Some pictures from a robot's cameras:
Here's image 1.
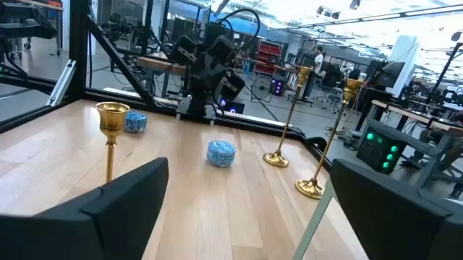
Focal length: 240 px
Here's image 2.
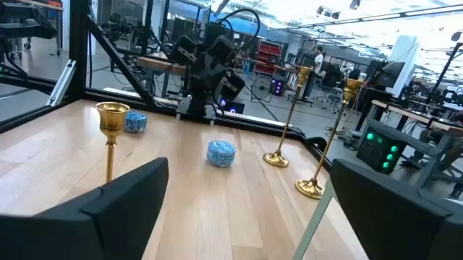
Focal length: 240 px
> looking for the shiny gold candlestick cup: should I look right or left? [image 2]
left
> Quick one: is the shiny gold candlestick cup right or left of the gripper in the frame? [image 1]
left
